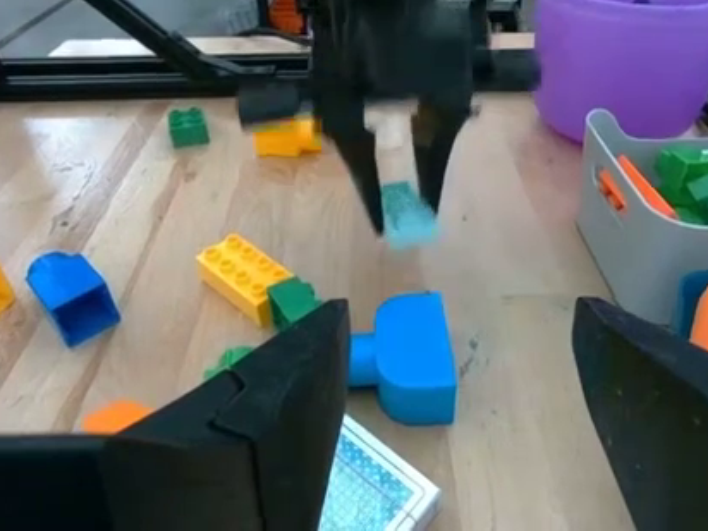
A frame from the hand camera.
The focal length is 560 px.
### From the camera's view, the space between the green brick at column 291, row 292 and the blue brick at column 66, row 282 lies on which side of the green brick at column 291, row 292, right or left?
Left.

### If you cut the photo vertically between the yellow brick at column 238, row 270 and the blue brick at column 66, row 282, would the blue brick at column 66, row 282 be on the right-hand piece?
No.

